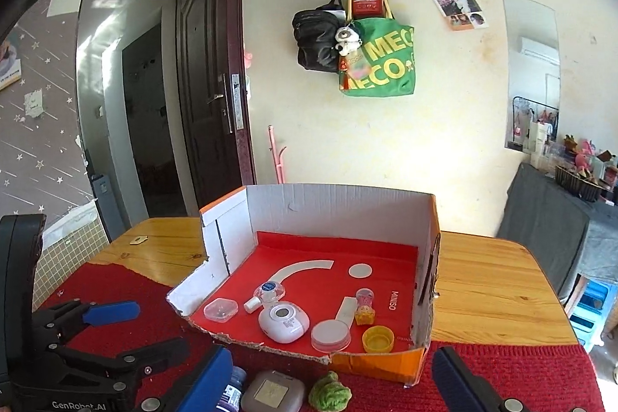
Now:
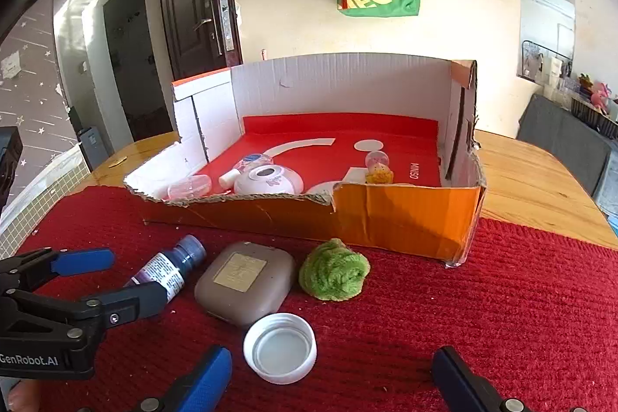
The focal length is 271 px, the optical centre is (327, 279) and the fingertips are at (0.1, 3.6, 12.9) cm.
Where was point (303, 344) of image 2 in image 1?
out of view
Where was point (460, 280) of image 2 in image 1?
[412, 398]
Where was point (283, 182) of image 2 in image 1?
[296, 323]
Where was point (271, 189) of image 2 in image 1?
[287, 331]
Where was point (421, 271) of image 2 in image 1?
[386, 392]
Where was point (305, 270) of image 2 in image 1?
[312, 396]
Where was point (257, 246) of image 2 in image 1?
[281, 375]
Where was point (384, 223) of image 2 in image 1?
[361, 367]
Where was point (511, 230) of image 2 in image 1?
[461, 350]
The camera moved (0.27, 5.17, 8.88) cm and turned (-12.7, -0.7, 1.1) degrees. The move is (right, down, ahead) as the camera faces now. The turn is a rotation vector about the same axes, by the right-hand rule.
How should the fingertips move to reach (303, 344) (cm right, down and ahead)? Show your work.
Match in image 1: out of view, so can't triangulate
Depth: about 11.7 cm
Right of the camera = (x - centre x) * depth / focal length = (303 - 327) * 11.7 / 271 = -1.0 cm
Down from the camera = (y - centre y) * depth / focal length = (344 - 279) * 11.7 / 271 = 2.8 cm
From the fingertips = (right, down, depth) - fingertips = (-1.0, 2.8, 11.7) - (0.1, 3.6, 12.9) = (-1.1, -0.8, -1.2) cm
Would the fingertips close on that exact spot? maybe
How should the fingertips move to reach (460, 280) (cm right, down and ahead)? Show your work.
Match in image 1: (412, 398)
Lens distortion: too large to triangulate
Depth: about 14.3 cm
Right of the camera: about 7.7 cm
Down from the camera: about 0.0 cm
From the fingertips = (right, down, depth) - fingertips = (7.7, 0.0, 14.3) - (0.1, 3.6, 12.9) = (7.6, -3.6, 1.4) cm
Would the fingertips close on that exact spot? no
